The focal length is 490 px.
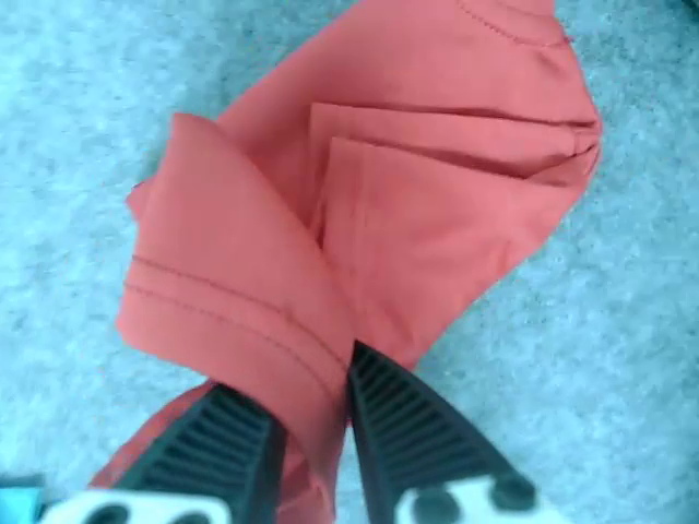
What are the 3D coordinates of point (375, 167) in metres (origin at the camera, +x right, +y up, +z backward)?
(0.011, 0.037, -0.190)

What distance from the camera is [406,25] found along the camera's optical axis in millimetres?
183

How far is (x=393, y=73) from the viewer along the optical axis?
186 mm

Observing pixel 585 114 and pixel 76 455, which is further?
pixel 76 455

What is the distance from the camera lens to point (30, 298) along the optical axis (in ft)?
0.787

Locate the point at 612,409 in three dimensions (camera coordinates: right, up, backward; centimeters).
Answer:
(12.2, -6.8, -22.9)

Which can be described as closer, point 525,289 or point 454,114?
point 454,114

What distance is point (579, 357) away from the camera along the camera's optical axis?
22.6 centimetres

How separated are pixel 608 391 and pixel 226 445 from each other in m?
0.199

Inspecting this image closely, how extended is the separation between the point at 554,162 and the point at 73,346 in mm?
233

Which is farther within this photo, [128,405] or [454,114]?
[128,405]

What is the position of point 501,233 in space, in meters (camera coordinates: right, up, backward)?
(0.058, 0.011, -0.187)

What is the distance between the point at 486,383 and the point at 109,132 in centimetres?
20.7

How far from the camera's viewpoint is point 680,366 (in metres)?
0.222

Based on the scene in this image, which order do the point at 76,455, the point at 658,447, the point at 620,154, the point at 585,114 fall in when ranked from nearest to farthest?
the point at 585,114, the point at 620,154, the point at 658,447, the point at 76,455

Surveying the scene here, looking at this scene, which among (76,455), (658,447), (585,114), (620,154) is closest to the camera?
(585,114)

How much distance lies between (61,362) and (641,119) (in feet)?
0.944

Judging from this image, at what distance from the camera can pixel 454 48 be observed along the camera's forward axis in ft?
0.602

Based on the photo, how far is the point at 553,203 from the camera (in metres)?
0.183

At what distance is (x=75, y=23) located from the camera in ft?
0.705

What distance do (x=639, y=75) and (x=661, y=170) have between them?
4.0 cm

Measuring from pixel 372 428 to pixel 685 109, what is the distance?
0.644ft

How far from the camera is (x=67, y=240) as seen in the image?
23.3 cm
